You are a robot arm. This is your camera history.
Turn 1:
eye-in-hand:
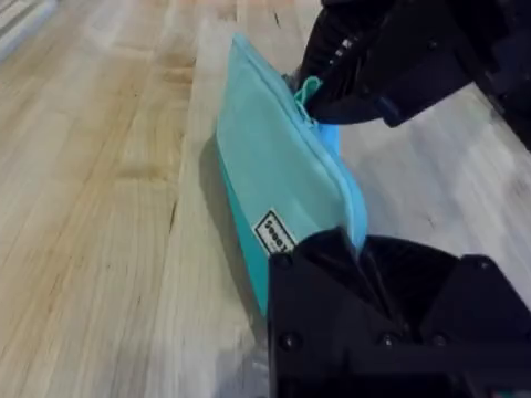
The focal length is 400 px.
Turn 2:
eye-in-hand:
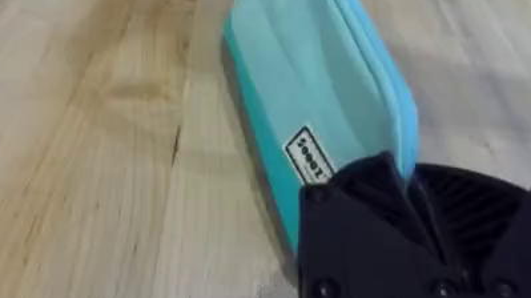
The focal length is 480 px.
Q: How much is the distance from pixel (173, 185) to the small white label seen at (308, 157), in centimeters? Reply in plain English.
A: Just about 8.6 centimeters.
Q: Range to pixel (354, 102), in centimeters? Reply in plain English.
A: I'd estimate 21.0 centimeters.
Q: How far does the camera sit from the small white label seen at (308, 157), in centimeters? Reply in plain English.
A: 22.4 centimeters or so.
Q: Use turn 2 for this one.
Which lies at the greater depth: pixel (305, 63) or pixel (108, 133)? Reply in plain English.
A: Pixel (108, 133), I'd say.
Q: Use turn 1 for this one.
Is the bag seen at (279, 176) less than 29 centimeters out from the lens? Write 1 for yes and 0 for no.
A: 1
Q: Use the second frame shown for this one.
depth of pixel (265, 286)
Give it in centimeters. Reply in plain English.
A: Roughly 24.1 centimeters.
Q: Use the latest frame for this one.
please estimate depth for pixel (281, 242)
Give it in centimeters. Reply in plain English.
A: It's 25.8 centimeters away.
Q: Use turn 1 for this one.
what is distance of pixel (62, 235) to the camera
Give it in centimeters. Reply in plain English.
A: Roughly 26.2 centimeters from the viewpoint.
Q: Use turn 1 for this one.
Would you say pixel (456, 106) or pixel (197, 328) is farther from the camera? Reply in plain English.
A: It would be pixel (456, 106).
